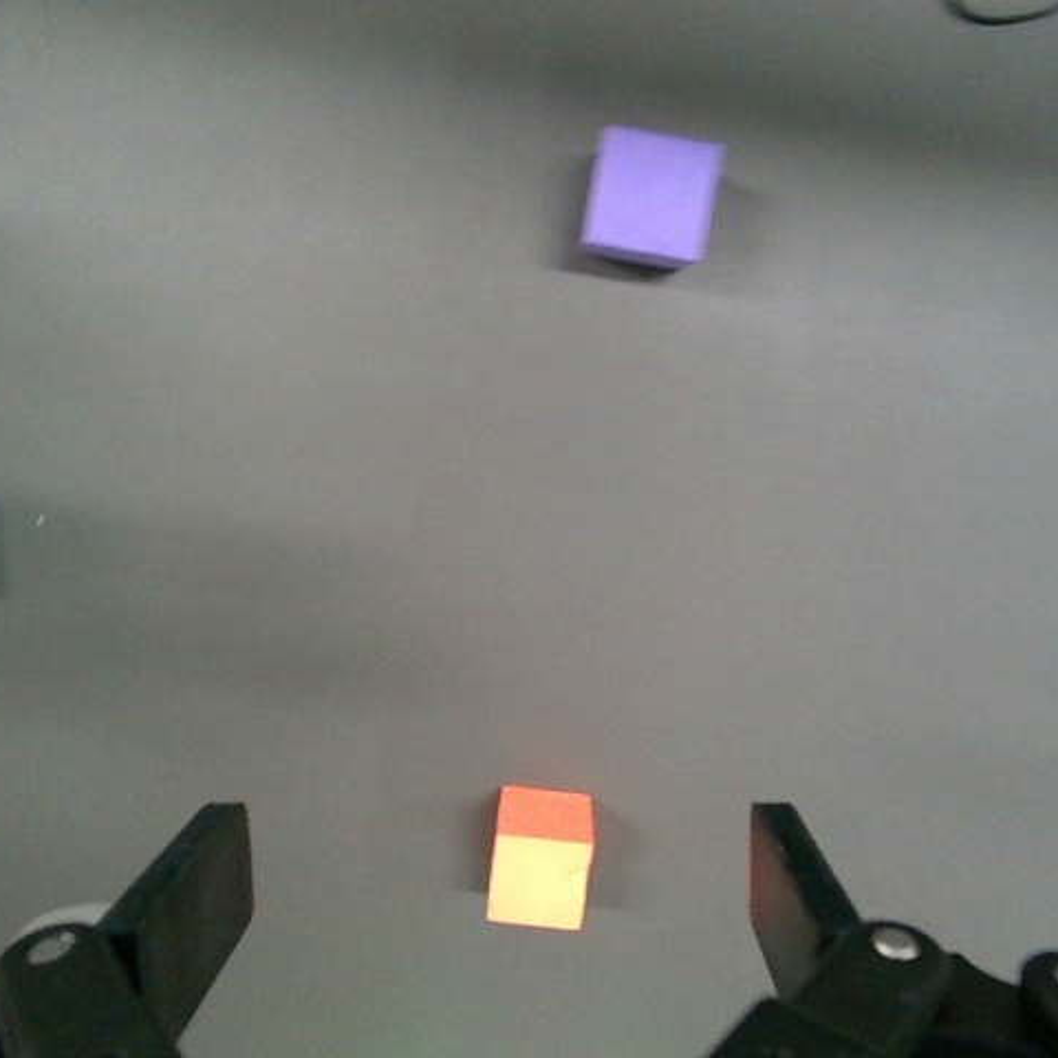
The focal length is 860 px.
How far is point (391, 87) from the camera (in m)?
0.497
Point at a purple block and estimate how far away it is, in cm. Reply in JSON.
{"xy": [653, 177], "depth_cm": 44.9}
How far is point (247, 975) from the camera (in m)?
0.626
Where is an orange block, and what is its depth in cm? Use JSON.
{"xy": [541, 869], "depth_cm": 53.5}
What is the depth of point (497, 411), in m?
0.535
